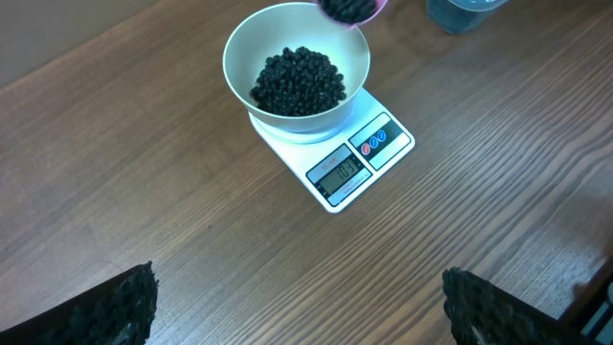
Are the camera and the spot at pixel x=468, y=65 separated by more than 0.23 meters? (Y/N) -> Y
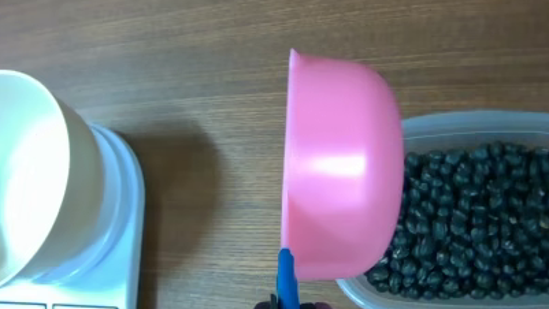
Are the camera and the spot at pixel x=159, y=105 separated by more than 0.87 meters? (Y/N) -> N
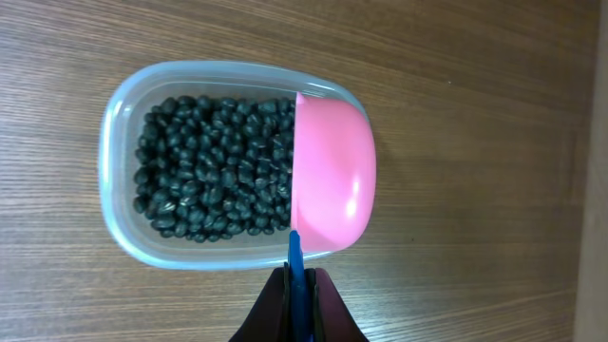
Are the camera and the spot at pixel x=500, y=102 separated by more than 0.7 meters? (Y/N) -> N
